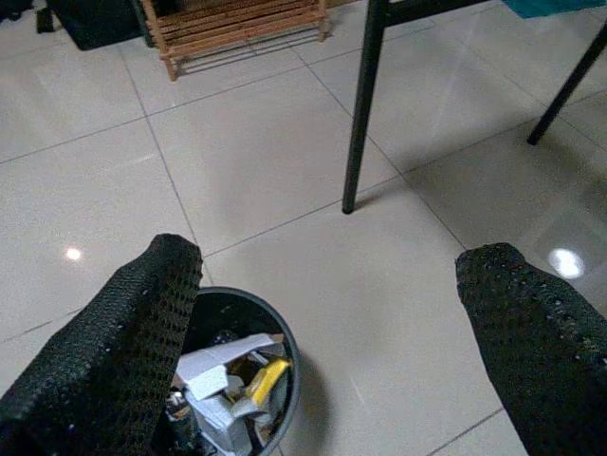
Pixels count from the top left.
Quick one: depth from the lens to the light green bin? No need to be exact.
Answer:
The camera can't see the light green bin from here.
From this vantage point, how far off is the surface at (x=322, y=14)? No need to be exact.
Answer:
1.15 m.
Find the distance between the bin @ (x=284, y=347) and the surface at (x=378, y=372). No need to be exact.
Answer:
0.26 m.
